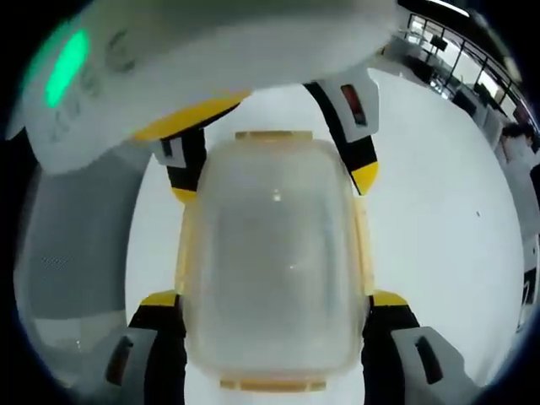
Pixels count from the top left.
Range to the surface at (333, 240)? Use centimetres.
16.9 centimetres
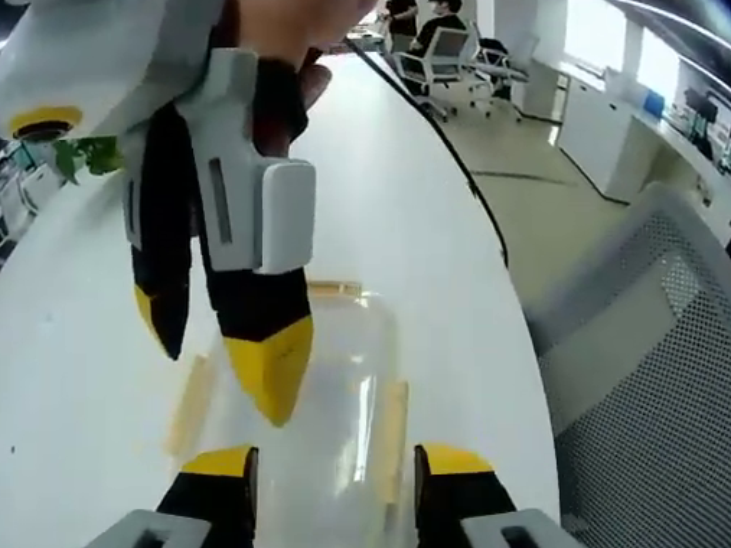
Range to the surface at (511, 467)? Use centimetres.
16.7 centimetres
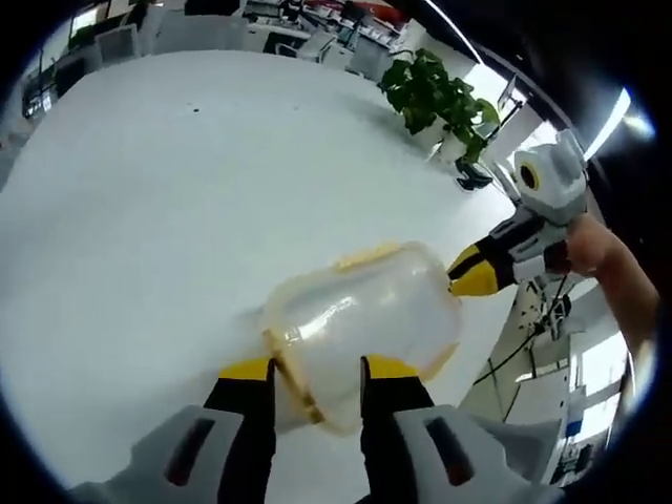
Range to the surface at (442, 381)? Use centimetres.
23.3 centimetres
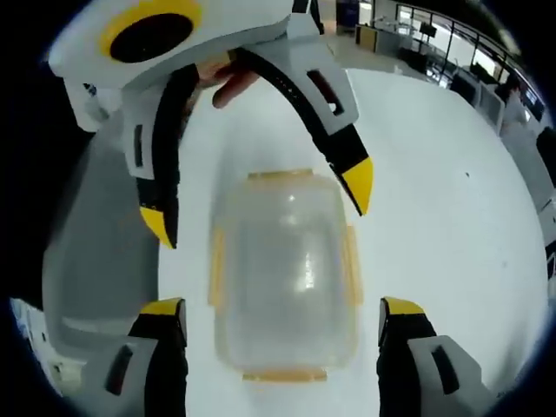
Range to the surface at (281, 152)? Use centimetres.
28.0 centimetres
